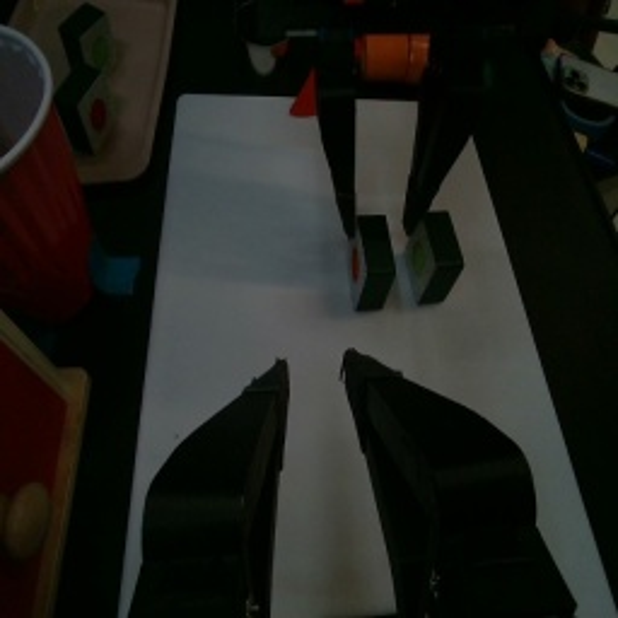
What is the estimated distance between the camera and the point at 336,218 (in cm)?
30.8

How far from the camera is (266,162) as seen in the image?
1.077 ft

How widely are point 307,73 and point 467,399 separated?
0.284m

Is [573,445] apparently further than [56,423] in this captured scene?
Yes

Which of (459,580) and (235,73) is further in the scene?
(235,73)

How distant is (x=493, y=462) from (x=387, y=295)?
213mm

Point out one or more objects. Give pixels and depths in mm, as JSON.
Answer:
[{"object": "white cutting board", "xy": [242, 266], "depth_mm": 284}]

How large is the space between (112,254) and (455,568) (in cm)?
28.5

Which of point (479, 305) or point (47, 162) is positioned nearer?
point (47, 162)

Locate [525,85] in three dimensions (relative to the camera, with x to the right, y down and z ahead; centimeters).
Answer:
(23.3, -18.3, 40.0)

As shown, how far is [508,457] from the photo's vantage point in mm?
73

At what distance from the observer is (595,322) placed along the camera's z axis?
0.939 ft

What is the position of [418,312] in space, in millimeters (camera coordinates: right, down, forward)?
(81, 1, 278)

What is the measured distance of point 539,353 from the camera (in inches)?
10.70

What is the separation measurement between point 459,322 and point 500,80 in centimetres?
24.8

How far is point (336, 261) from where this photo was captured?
291 mm

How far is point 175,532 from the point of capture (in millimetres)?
69

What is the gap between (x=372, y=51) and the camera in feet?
1.194
